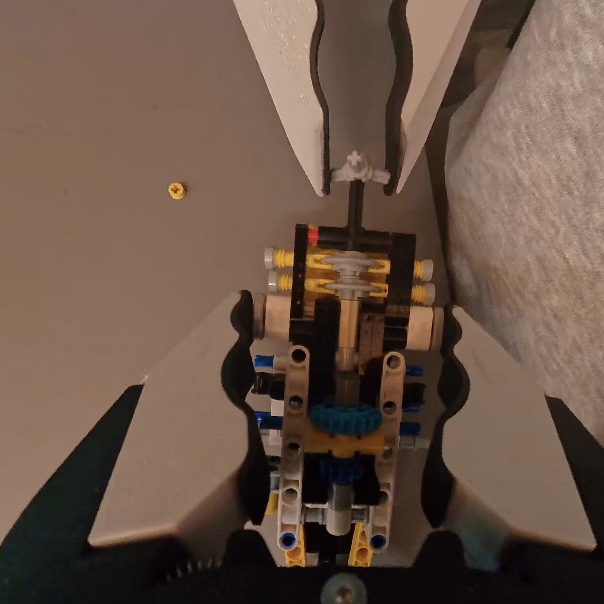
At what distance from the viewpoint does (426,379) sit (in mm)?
193

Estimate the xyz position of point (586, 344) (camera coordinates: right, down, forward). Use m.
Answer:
(0.106, 0.016, 0.128)

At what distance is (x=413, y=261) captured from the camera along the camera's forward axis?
0.421 ft

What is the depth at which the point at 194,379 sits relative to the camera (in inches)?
3.77

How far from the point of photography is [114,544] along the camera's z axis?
0.200 ft

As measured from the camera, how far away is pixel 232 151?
22.6 centimetres

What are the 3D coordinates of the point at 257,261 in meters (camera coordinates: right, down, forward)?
(-0.021, -0.019, 0.211)

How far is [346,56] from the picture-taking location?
0.238 metres

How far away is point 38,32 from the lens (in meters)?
0.245

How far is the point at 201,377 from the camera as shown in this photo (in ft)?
0.315

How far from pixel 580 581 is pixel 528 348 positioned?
11.5cm

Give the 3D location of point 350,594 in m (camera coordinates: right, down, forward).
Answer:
(0.007, 0.040, 0.048)

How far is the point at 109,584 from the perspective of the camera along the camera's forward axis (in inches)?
2.17
